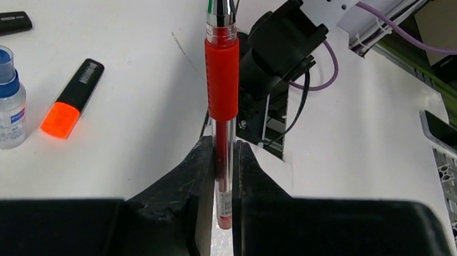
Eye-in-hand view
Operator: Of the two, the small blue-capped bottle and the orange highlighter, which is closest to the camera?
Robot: The small blue-capped bottle.
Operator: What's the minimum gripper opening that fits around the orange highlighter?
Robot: Roughly 2.6cm.
